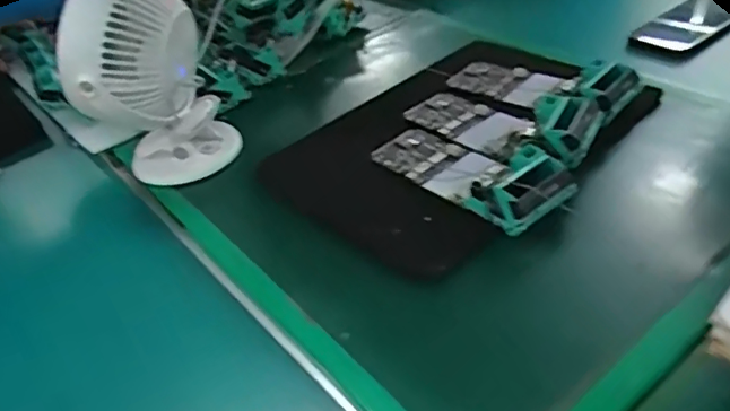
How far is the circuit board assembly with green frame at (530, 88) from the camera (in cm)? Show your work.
Edge pixels: (469, 64), (633, 99)
Real span ≈ 16.7 cm
Span in pixels = √((633 - 469)² + (99 - 64)²) = 168 px
Focal length ≈ 630 px
Depth = focal length × real span / span in pixels = 630 × 16.7 / 168 = 62.6 cm
